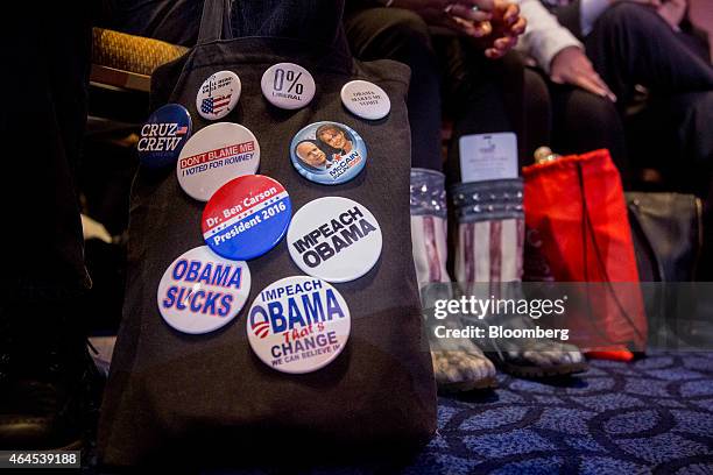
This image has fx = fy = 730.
Operator: Estimate the red white and blue button at pixel 298,325's real width, not how big it looks in the image. Report lengths in cm. Leave out the unit.
Robot: 8.2
Operator: How long is the shoe at pixel 432,271 from one end to the other in cm? Leave out the unit.
Robot: 26.7
Operator: Tell me if the impeach obama button at pixel 334,239 would slide into a 9.4cm opening without touching the sides.
Robot: yes
